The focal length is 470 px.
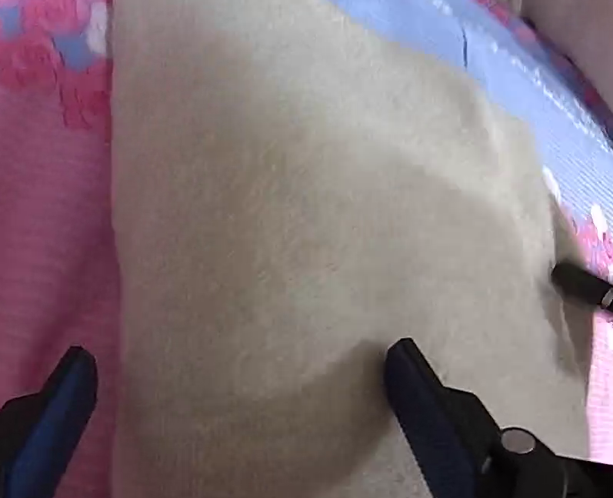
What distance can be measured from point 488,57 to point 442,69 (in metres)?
0.197

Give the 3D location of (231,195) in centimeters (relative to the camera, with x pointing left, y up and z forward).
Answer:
(2.1, 1.5, 12.9)

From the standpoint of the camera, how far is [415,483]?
119mm

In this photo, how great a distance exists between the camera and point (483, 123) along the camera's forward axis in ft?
0.712

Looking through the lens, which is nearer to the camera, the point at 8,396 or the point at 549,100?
the point at 8,396

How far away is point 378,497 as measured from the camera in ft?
0.367

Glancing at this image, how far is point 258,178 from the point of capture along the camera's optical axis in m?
0.133

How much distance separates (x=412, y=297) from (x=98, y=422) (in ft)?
0.365

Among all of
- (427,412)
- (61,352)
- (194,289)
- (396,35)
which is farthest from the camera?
(396,35)

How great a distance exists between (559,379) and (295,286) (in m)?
0.149

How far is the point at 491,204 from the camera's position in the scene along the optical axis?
197 millimetres

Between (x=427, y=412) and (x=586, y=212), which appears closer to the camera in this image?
(x=427, y=412)

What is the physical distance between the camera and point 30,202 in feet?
0.491

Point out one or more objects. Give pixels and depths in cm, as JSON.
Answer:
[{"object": "folded beige knit garment", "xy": [302, 245], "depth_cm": 13.0}]

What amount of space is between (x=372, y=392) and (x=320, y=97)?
10.1 cm

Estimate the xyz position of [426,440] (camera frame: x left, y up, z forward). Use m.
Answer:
(-0.027, -0.041, 0.095)

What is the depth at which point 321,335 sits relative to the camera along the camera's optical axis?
0.403 ft

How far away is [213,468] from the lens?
101mm
